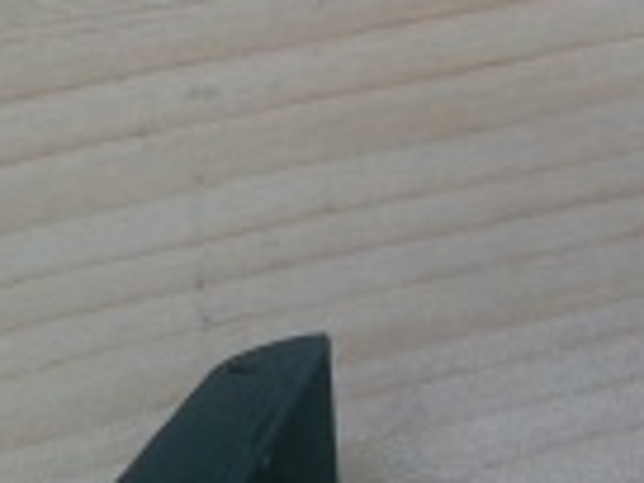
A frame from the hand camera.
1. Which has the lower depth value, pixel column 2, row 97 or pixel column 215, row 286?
Pixel column 215, row 286 is in front.
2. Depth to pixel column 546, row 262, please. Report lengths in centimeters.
Approximately 12.7 centimetres.
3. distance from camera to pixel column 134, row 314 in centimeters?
I'd estimate 13.3 centimetres.
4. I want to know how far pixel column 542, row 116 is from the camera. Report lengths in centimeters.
Estimated at 14.0 centimetres.
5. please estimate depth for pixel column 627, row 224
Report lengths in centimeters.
Estimated at 12.8 centimetres.
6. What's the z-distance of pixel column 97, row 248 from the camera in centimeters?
The camera is 14.0 centimetres from pixel column 97, row 248.
